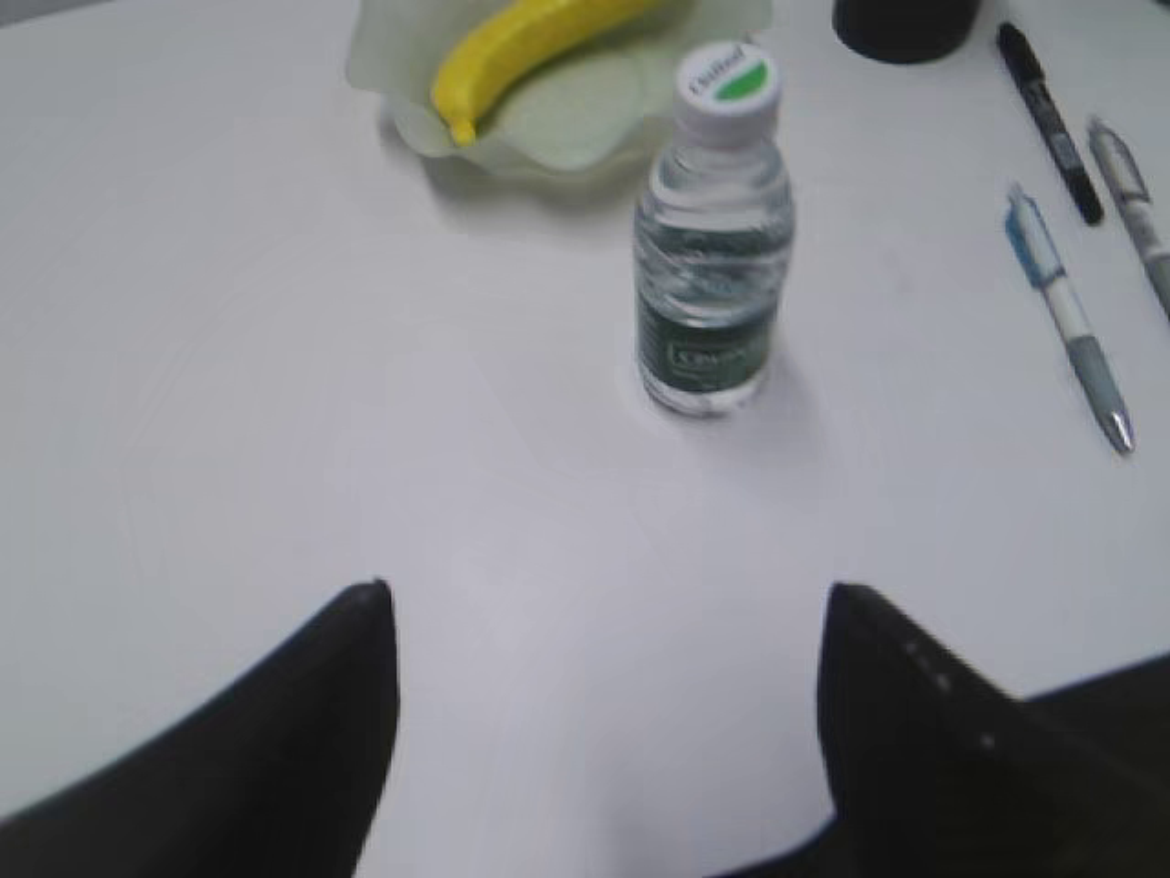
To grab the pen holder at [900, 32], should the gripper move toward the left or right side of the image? right
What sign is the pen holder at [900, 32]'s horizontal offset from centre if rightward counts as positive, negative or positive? positive
